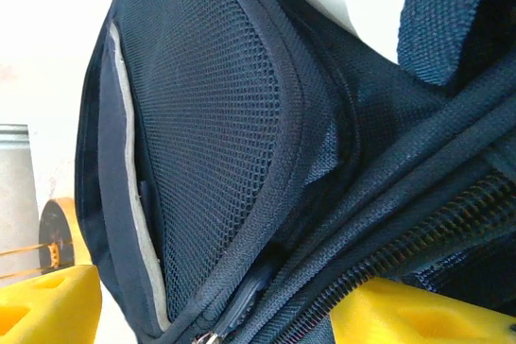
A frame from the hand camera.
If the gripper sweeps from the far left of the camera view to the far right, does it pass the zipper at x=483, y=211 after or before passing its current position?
after
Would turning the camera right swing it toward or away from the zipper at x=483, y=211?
toward
